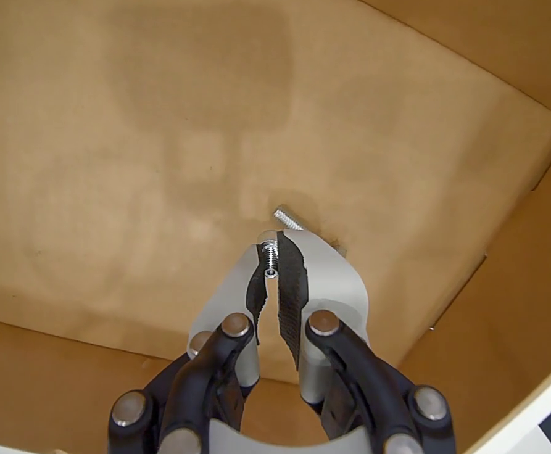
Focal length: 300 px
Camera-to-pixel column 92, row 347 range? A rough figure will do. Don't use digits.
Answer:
seven inches
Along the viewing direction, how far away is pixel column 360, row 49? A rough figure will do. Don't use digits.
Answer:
four inches
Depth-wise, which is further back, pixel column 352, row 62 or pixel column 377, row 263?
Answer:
pixel column 377, row 263
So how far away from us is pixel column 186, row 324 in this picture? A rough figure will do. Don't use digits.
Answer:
seven inches
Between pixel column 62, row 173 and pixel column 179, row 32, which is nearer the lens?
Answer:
pixel column 179, row 32
